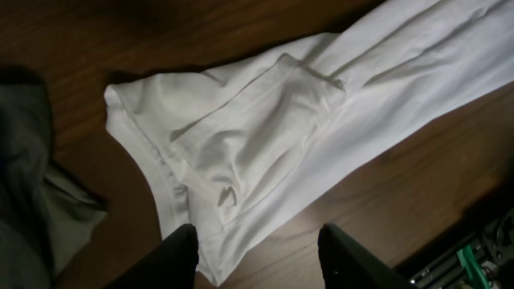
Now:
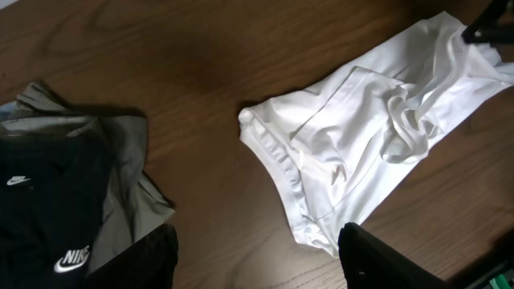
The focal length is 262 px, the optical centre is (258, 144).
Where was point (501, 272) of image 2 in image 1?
[468, 243]
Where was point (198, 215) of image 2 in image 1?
[141, 212]
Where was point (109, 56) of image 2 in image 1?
out of view
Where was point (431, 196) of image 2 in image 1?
[413, 170]
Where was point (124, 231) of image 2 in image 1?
[27, 258]
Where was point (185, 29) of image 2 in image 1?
out of view
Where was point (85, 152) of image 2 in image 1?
out of view
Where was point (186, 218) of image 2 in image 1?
[125, 217]
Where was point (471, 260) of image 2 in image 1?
[441, 231]
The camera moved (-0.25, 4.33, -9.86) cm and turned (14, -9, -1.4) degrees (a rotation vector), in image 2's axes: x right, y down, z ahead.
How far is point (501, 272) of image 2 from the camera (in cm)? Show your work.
Same point in image 1: (468, 243)
Lens distortion: small
With the camera's turn undone = (468, 243) rotated by (-14, 9, 1.4) degrees = (586, 361)
Disparity in y = 361 − 272 = 89 px
Pixels from centre = 361 − 144 = 217 px
Depth = (focal length × move down − pixels from centre × move ahead) ÷ disparity = (262 × 4.33 − 217 × (-9.86)) ÷ 89 = (1134.46 − (-2139.62)) ÷ 89 = 3274.08 ÷ 89 = 36.8 cm
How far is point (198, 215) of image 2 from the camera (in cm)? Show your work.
Same point in image 1: (141, 212)
Lens distortion: small
With the camera's turn undone = (141, 212) rotated by (-14, 9, 1.4) degrees = (177, 277)
Disparity in y = 277 − 215 = 62 px
Pixels from centre = 277 − 144 = 133 px
Depth = (focal length × move down − pixels from centre × move ahead) ÷ disparity = (262 × 4.33 − 133 × (-9.86)) ÷ 62 = (1134.46 − (-1311.38)) ÷ 62 = 2445.84 ÷ 62 = 39.4 cm
